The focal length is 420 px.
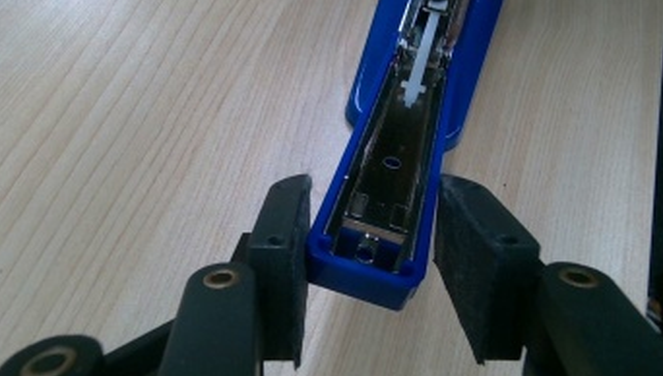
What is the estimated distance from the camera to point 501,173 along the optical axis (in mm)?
172

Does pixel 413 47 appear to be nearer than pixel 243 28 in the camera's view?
Yes

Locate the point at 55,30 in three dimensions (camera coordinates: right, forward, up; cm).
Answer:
(-13.5, 20.4, 7.7)

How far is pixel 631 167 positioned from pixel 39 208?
243 mm

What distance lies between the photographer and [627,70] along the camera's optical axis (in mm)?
190

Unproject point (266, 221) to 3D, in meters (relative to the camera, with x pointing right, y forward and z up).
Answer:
(-0.012, 0.079, -0.006)

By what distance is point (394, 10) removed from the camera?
188 mm

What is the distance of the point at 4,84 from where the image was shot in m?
0.19

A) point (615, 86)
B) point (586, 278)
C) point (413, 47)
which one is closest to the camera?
point (586, 278)

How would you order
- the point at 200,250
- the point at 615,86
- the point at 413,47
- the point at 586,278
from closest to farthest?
the point at 586,278, the point at 413,47, the point at 200,250, the point at 615,86

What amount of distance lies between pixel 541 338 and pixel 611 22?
0.20m

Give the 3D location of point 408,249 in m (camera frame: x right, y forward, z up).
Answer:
(0.014, 0.075, -0.011)

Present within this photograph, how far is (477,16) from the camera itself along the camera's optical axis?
0.19m

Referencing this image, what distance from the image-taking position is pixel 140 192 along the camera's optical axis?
6.74 inches

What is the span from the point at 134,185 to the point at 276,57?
0.277 ft

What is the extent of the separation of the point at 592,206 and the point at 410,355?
9.4 cm

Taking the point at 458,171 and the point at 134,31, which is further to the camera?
the point at 134,31

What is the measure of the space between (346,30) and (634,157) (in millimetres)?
138

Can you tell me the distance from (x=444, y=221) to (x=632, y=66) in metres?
0.16

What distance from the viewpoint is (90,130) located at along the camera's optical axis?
0.18 metres

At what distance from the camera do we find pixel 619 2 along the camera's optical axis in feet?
0.67

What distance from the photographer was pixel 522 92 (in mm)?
187
